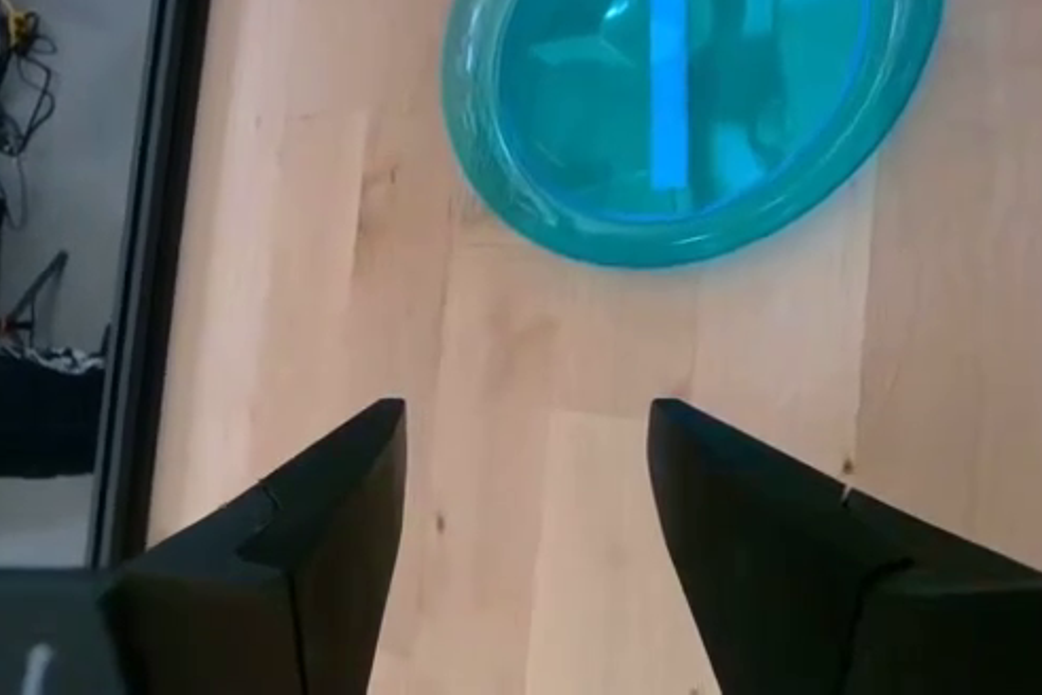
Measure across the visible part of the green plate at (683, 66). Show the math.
Actual size ≈ 14.8 cm
Opposite edges: (445, 99), (907, 99)
Size in the image = 907 - 445 = 462 px
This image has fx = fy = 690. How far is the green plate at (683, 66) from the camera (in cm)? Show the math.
Depth = focal length × actual size / size in the image = 690 × 14.8 / 462 = 22.1 cm
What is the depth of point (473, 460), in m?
0.253
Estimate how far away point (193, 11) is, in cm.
34.3
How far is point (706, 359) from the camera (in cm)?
21.5
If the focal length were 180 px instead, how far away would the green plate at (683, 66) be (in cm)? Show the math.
Depth = focal length × actual size / size in the image = 180 × 14.8 / 462 = 5.8 cm
